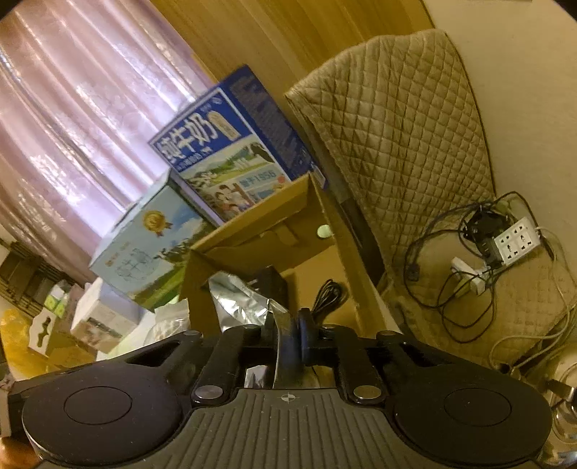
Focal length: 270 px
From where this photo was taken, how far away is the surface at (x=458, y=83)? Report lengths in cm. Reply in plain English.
About 43 cm.

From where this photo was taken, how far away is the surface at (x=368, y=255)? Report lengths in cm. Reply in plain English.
About 70 cm.

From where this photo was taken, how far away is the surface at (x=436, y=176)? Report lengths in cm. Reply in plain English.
About 57 cm.

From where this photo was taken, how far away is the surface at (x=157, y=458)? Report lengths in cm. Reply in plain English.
About 3 cm.

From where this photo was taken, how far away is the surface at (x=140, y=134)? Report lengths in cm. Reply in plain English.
About 117 cm.

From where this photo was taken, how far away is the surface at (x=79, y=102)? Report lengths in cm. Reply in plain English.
About 94 cm.

